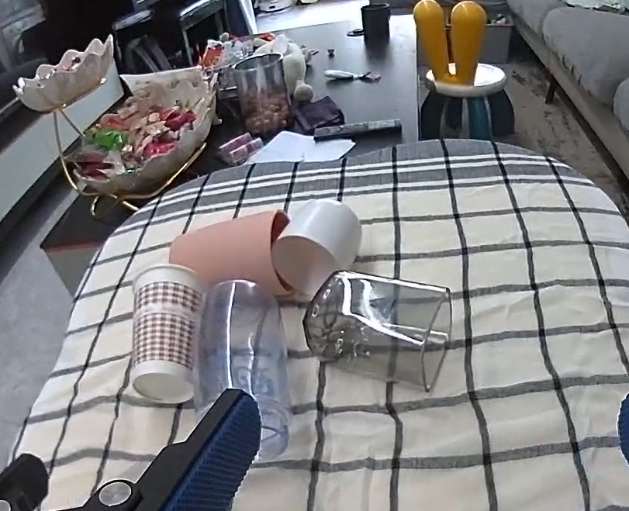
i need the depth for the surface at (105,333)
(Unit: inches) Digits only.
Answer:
17.6
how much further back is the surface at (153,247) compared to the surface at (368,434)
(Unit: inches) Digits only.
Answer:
9.0
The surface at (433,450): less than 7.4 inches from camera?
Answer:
Nope.
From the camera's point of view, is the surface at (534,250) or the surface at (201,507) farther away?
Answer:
surface at (534,250)
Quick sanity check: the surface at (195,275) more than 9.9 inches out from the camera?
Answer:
Yep.
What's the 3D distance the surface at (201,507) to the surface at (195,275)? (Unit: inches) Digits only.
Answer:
12.8
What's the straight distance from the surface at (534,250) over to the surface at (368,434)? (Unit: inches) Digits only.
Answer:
9.1
